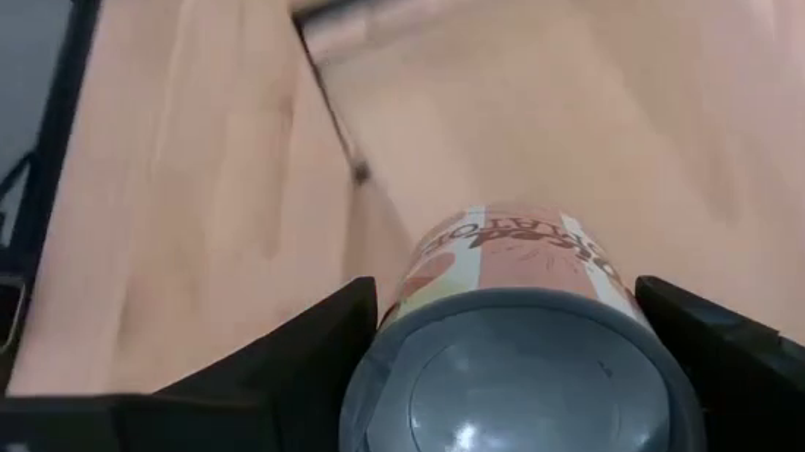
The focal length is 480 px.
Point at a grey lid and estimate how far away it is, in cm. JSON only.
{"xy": [513, 381], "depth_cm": 7.6}
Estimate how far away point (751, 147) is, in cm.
20.7
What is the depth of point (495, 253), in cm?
8.3
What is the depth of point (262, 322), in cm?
31.2
